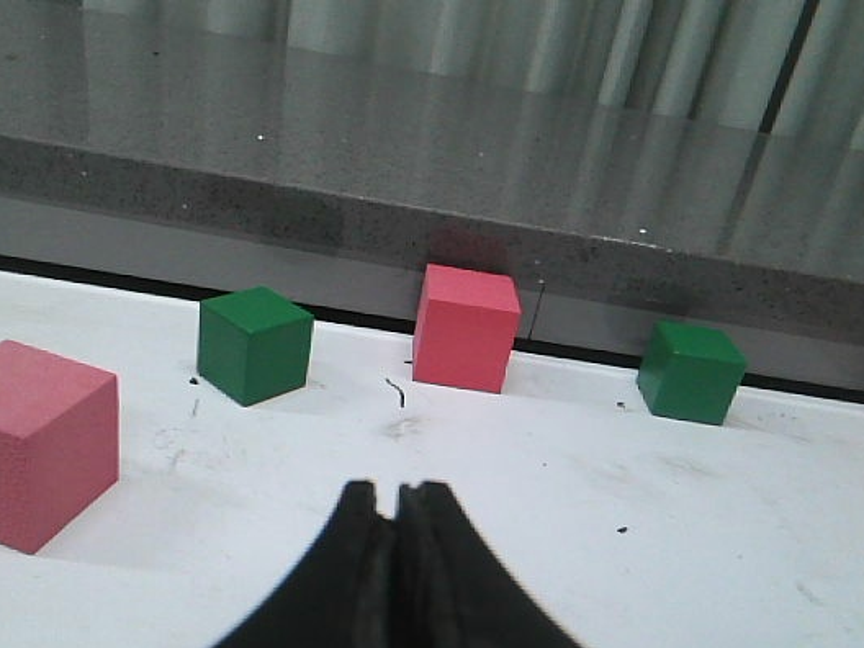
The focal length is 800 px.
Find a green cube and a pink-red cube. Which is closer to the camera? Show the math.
Green cube: at (254, 344), depth ≈ 44.5 cm
Pink-red cube: at (13, 439), depth ≈ 31.1 cm
Comparison: 31.1 < 44.5
Answer: pink-red cube
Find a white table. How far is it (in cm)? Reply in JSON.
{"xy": [732, 558], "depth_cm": 41.3}
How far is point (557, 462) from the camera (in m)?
0.466
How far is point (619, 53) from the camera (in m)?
1.095
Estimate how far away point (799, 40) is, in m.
1.097
